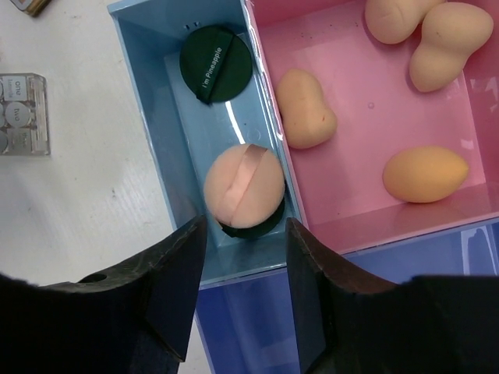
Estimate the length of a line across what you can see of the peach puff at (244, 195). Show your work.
Actual size ≈ 5.7 cm
Edge pixels: (244, 144), (244, 227)
Size in pixels = 227 - 144 = 83 px
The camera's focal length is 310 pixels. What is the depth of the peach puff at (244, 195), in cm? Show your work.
Depth = focal length · actual size / size in pixels = 310 · 5.7 / 83 = 21.3 cm
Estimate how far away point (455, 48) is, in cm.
18.7
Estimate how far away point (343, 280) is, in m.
0.073
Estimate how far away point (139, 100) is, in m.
0.174
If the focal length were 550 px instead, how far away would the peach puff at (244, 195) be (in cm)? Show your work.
Depth = focal length · actual size / size in pixels = 550 · 5.7 / 83 = 37.8 cm
